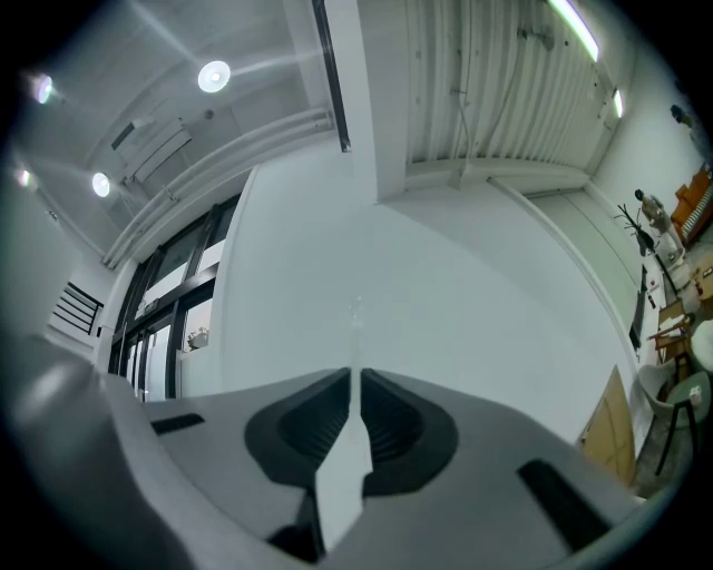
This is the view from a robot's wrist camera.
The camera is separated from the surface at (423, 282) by 0.724 metres.
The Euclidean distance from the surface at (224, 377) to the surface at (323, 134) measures 3.372 metres.
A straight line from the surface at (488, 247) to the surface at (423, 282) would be 0.479 metres long.
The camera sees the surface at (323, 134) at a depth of 2.234 metres.
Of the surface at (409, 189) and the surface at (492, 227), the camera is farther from the surface at (409, 189).
